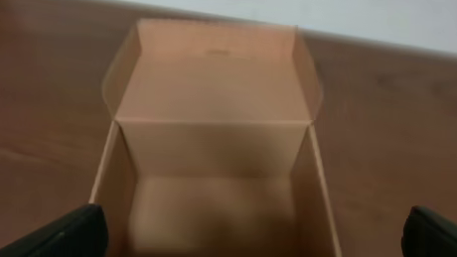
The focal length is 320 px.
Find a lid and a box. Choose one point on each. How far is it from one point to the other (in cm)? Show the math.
Lid: at (201, 71), depth ≈ 38.0 cm
Box: at (209, 192), depth ≈ 37.1 cm
Gap across the image ≈ 13.9 cm
Depth gap = 38.0 − 37.1 = 0.9 cm
Distance = √(gap across the image² + depth gap²) = √(13.9² + 0.9²) = 13.9 cm
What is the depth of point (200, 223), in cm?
34.6
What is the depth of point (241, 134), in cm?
32.8
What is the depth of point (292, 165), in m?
0.374
